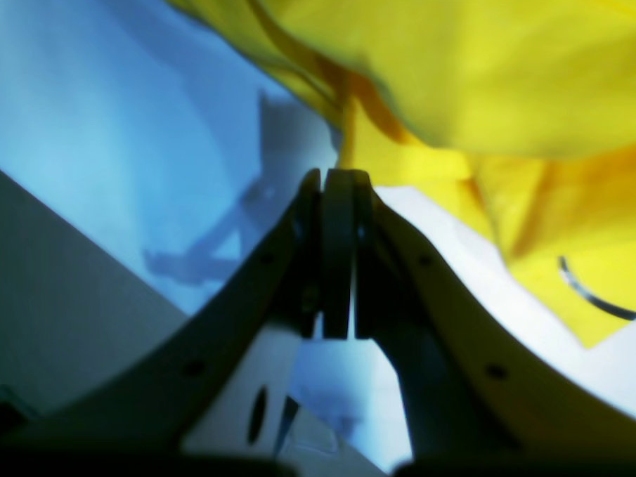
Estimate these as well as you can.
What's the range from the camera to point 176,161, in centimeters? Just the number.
18.2
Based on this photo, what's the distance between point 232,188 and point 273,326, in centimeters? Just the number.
11.6
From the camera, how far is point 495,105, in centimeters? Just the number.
13.4
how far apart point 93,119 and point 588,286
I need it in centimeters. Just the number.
23.2
